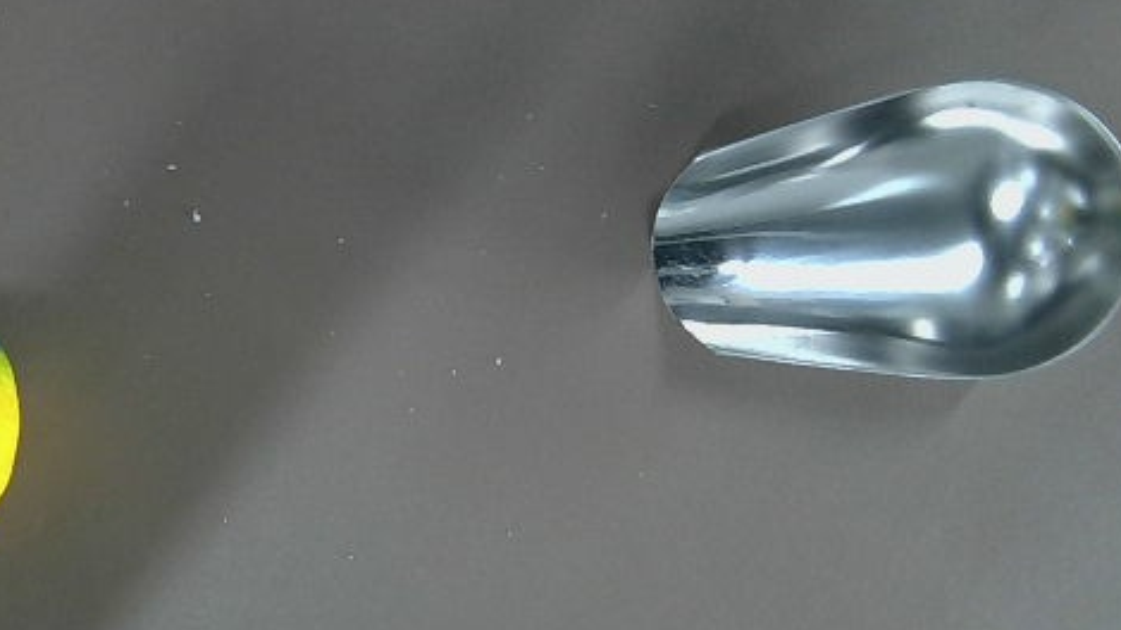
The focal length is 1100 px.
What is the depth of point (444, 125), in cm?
38.8
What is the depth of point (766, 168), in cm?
37.6
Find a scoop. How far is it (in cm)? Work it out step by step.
Position in the image: (936, 232)
Edges: (921, 89), (921, 375)
Apparent size = 375 - 89 = 286 px
True size ≈ 9.6 cm
Depth = focal length × true size / apparent size = 1100 × 9.6 / 286 = 36.9 cm
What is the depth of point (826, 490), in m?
0.39
